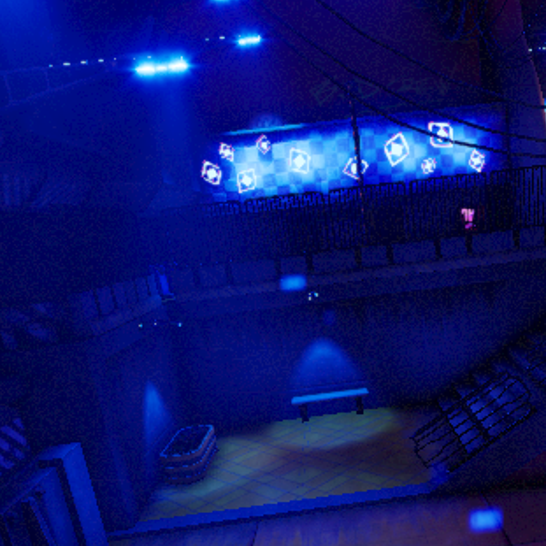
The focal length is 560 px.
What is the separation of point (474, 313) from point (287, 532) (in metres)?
9.73

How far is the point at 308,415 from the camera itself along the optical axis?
1816 cm

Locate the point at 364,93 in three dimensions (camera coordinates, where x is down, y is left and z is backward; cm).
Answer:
(-697, -390, -2423)

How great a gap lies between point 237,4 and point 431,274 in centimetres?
1369

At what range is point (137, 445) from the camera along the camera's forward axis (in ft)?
45.9

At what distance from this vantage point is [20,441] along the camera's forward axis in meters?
10.2

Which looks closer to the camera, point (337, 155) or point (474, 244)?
point (474, 244)

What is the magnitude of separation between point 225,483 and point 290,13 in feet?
60.4

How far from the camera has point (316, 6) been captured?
24216 mm

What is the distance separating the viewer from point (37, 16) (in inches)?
573

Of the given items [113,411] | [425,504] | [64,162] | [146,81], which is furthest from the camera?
[146,81]

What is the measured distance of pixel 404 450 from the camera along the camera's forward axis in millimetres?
14033

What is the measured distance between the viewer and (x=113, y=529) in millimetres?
12440

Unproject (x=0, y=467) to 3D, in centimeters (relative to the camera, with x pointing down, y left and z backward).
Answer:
(321, 429, -951)

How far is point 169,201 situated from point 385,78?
10105 mm

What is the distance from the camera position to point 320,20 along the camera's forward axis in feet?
79.5

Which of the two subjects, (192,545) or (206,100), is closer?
(192,545)

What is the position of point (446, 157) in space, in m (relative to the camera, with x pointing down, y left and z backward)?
(-4.58, -7.18, -23.30)

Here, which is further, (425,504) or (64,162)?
(64,162)

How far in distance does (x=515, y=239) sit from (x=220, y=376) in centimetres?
1035

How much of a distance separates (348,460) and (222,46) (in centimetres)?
1751

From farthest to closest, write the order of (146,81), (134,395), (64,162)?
(146,81) > (64,162) > (134,395)

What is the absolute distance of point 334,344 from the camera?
1790 cm
